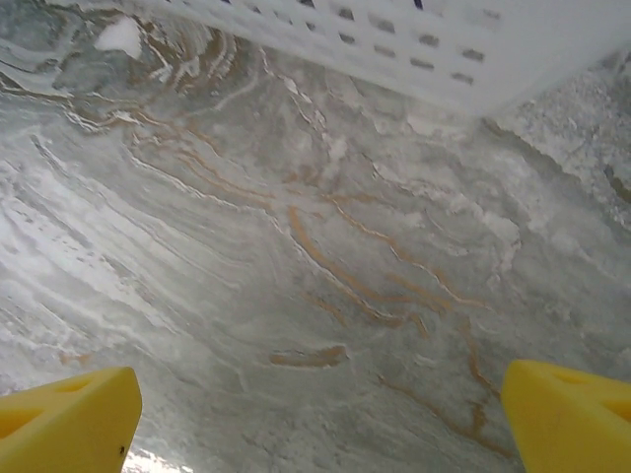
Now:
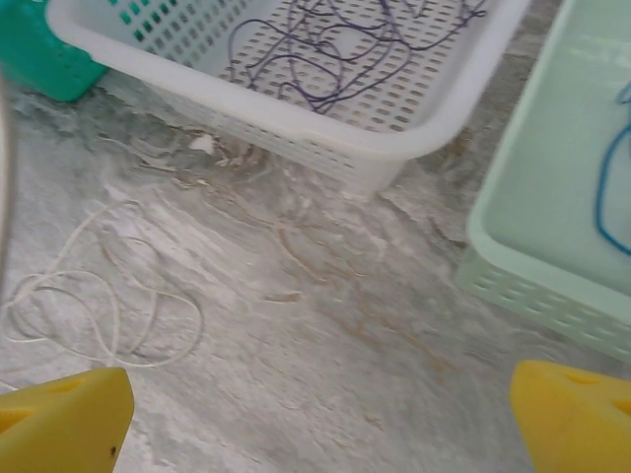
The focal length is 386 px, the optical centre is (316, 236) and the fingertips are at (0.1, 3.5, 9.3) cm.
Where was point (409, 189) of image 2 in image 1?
[555, 107]
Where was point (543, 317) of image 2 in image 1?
out of view
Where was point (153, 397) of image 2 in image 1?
out of view
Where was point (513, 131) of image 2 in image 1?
out of view
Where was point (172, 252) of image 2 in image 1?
[77, 267]
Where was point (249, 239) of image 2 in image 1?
[230, 233]
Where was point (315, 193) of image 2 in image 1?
[354, 126]
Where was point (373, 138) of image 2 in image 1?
out of view
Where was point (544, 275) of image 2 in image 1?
out of view
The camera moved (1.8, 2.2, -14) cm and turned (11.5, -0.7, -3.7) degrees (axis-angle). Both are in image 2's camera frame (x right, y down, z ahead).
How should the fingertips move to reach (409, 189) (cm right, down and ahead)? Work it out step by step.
Same point in image 1: (555, 107)
Lens distortion: small
Corrected for the turn = (555, 107) rotated by (-11.5, 0.7, 3.7) degrees = (557, 203)
Shift in x = 557 - 409 = 148 px
Pixels from centre = 557 - 316 = 241 px
Depth = (focal length * move right - pixels from centre * move ahead) / shift = (386 * 1.8 - 241 * (-14)) / 148 = (694.8 - (-3374)) / 148 = 4068.8 / 148 = 27.5 cm
Right of the camera = (x - centre x) * depth / focal length = (409 - 316) * 27.5 / 386 = 6.6 cm
Down from the camera = (y - centre y) * depth / focal length = (189 - 236) * 27.5 / 386 = -3.3 cm
Offset = (right, down, depth) - fingertips = (6.6, -3.3, 27.5) - (0.1, 3.5, 9.3) = (6.5, -6.8, 18.2) cm
Is that point where the fingertips would close? no
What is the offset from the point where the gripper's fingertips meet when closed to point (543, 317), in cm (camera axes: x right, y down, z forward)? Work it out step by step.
Same point in image 1: out of view, so can't triangulate
Depth ~ 21.2 cm
Right of the camera = (x - centre x) * depth / focal length = (543 - 316) * 21.2 / 386 = 12.5 cm
Down from the camera = (y - centre y) * depth / focal length = (317 - 236) * 21.2 / 386 = 4.4 cm
Offset = (right, down, depth) - fingertips = (12.5, 4.4, 21.2) - (0.1, 3.5, 9.3) = (12.4, 0.9, 11.9) cm
Is that point where the fingertips would close? no
